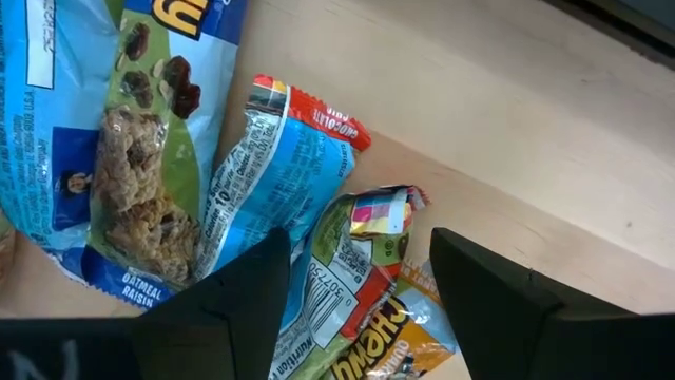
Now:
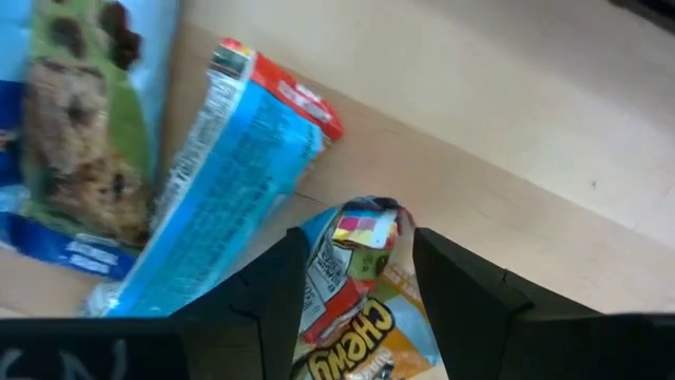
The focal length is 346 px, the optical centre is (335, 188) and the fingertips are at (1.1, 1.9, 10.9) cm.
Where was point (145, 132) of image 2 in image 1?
[198, 176]
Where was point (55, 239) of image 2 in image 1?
[114, 271]
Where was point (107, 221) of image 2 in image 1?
[155, 258]
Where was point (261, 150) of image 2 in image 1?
[303, 179]
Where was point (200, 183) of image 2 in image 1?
[245, 215]
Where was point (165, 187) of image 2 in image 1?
[212, 223]
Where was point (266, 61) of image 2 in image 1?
[299, 93]
